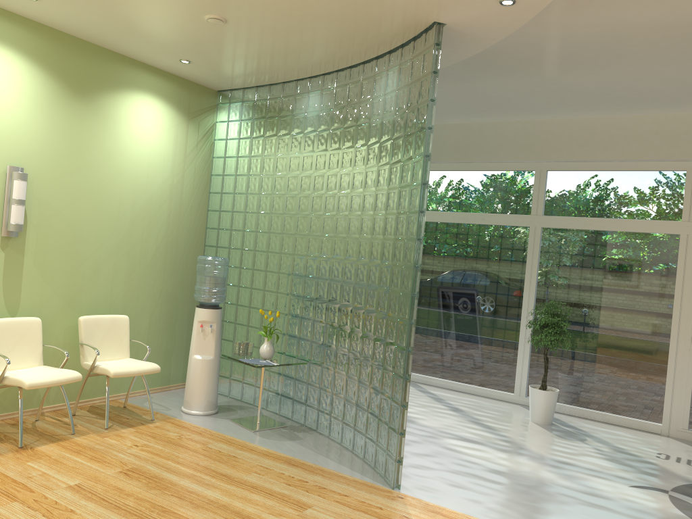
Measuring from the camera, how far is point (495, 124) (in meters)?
7.61

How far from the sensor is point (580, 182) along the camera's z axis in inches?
281

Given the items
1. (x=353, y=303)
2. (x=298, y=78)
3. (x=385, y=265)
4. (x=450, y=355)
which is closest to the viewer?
(x=385, y=265)

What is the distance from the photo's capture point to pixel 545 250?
7339 mm

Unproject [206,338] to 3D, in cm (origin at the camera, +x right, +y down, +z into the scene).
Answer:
(-133, 75, 573)

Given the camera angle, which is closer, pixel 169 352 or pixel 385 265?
pixel 385 265

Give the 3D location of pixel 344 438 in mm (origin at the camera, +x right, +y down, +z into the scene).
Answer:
(-9, 1534, 5123)

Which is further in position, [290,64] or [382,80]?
[290,64]

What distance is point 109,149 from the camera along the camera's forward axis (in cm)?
568

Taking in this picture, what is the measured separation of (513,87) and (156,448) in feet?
15.6

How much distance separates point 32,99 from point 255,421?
3.42m

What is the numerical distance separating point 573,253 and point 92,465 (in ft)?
18.3

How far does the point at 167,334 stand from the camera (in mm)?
6444

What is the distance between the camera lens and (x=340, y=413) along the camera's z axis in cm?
522

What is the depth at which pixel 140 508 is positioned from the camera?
3.63 m

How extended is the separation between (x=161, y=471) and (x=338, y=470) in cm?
130

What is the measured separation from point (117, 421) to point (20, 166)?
2.33m

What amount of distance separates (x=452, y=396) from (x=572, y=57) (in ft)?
13.9

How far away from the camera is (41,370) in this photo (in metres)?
4.84

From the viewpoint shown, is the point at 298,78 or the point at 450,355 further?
the point at 450,355

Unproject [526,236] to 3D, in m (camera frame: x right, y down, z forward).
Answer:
(2.25, -0.28, 7.47)

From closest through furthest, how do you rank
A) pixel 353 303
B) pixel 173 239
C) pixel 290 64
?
pixel 353 303 → pixel 290 64 → pixel 173 239

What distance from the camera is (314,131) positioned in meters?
5.80
